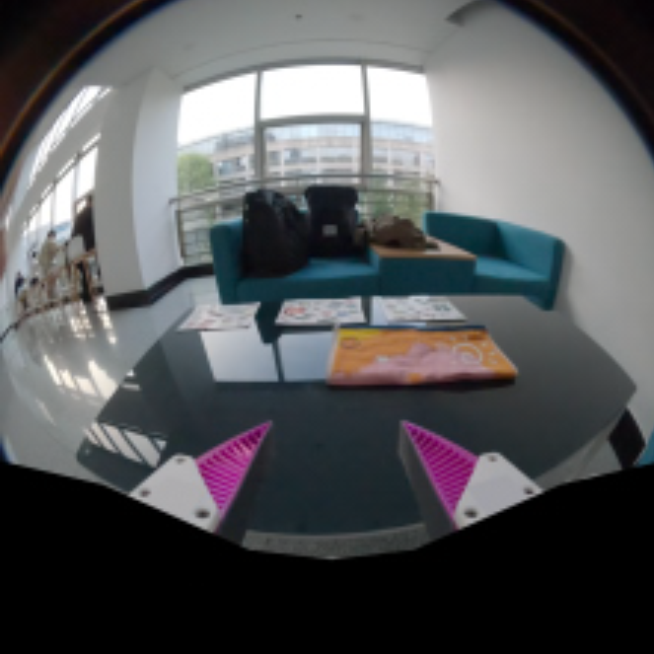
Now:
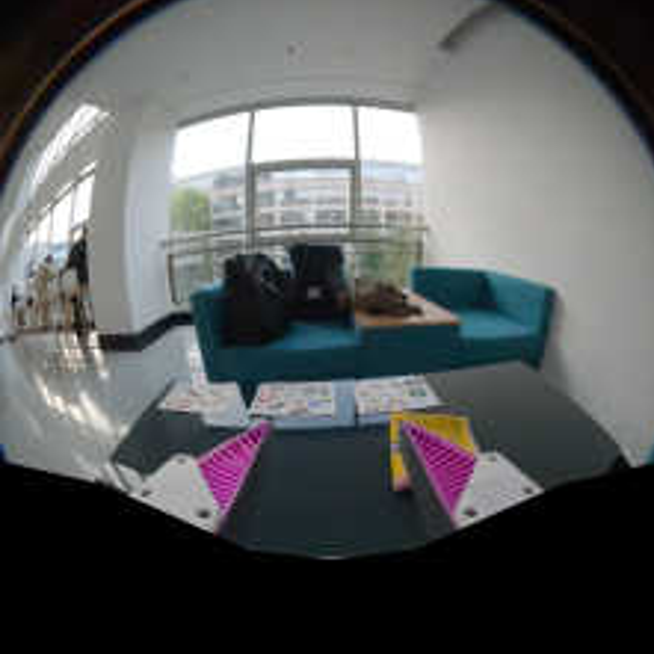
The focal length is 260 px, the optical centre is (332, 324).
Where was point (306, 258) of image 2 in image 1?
[321, 199]
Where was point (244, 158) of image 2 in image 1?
[252, 115]
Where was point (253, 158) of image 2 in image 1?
[261, 114]
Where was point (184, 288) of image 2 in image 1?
[193, 243]
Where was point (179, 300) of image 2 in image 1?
[187, 255]
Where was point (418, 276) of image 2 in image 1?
[431, 221]
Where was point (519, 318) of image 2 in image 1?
[530, 265]
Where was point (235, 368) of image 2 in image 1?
[253, 300]
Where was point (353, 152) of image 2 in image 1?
[363, 108]
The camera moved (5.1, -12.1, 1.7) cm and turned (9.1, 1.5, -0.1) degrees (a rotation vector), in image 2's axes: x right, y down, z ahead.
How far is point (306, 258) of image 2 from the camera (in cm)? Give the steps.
In image 1: (321, 199)
Lens distortion: too large to triangulate
Depth by eye ≈ 143.3 cm
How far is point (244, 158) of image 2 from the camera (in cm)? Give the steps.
In image 1: (252, 115)
Lens distortion: too large to triangulate
Depth by eye ≈ 257.6 cm
